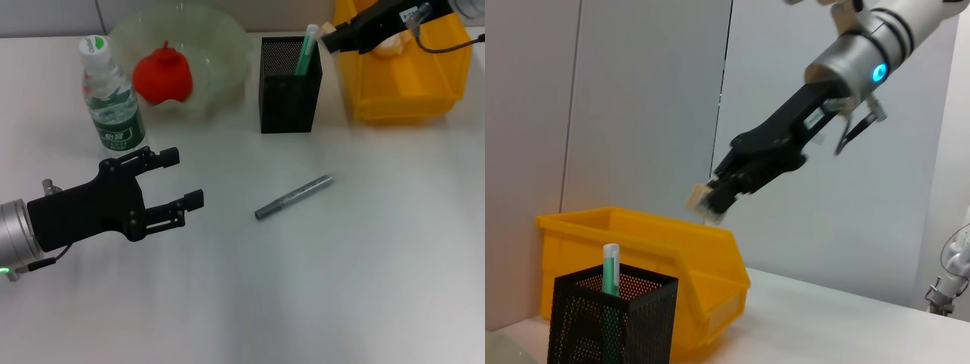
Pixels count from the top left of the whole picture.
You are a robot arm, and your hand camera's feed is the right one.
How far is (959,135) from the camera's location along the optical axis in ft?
7.570

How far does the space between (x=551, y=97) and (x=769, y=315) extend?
0.398m

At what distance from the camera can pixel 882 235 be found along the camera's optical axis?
2.669 feet

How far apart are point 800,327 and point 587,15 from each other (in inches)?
18.56

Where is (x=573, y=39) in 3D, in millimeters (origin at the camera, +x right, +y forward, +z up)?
(-169, 529, 164)

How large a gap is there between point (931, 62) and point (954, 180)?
175.2 centimetres

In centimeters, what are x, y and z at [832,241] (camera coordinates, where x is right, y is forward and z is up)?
(20.0, 84.1, -10.5)

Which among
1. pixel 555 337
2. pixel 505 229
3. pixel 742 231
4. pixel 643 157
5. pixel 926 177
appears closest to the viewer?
pixel 555 337

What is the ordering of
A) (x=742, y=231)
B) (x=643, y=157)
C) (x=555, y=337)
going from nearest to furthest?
(x=555, y=337) → (x=643, y=157) → (x=742, y=231)

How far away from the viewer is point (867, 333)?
2.043 ft

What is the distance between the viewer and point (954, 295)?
181.3cm

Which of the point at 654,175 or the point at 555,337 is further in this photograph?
the point at 654,175

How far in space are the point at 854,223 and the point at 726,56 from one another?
0.393 metres

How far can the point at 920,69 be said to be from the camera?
2.570 ft

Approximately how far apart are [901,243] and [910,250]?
18mm

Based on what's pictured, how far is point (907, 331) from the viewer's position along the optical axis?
25.51 inches

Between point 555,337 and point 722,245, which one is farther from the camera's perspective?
point 722,245

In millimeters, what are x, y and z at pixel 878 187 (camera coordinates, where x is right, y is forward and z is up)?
(272, 812, -5)

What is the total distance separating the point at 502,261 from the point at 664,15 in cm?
40.9

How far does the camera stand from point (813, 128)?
0.444 meters

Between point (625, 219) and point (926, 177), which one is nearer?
point (625, 219)

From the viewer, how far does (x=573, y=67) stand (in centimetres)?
53.6

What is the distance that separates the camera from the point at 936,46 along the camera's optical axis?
774 mm
